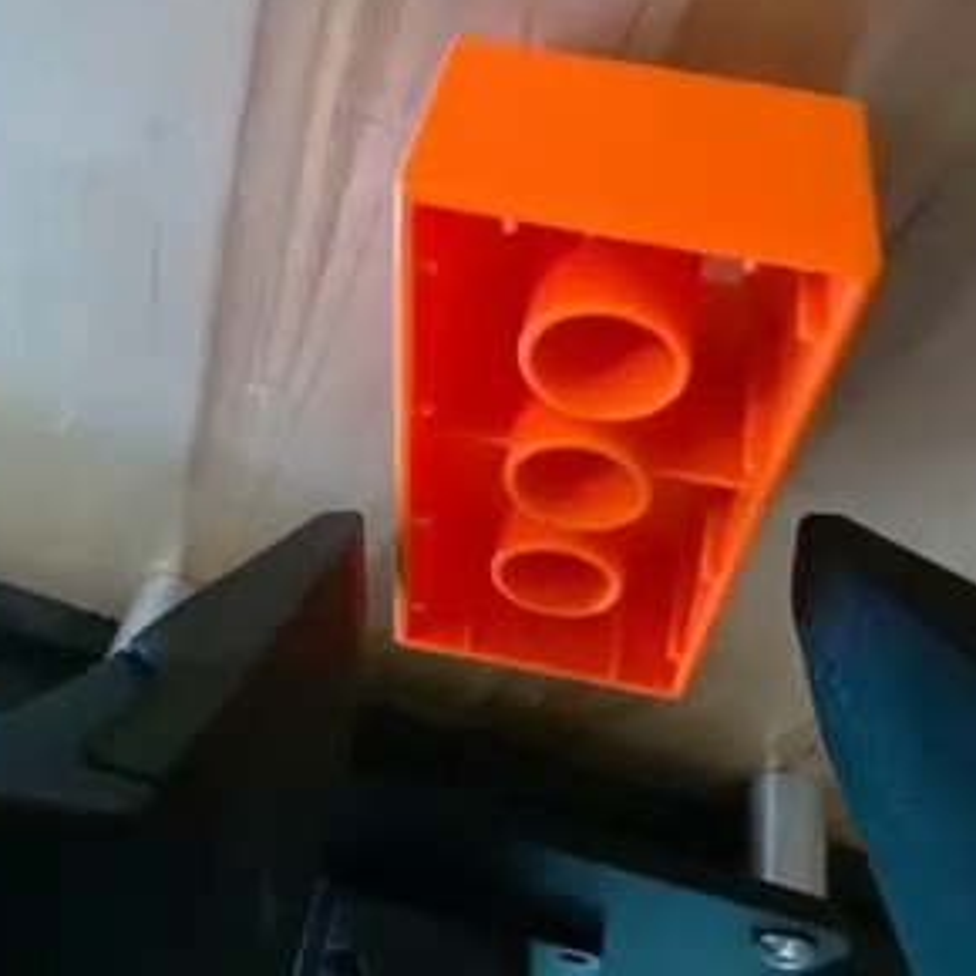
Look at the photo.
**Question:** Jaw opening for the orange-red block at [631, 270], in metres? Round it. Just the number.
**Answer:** 0.03

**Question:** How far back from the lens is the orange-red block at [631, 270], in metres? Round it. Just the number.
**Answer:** 0.08

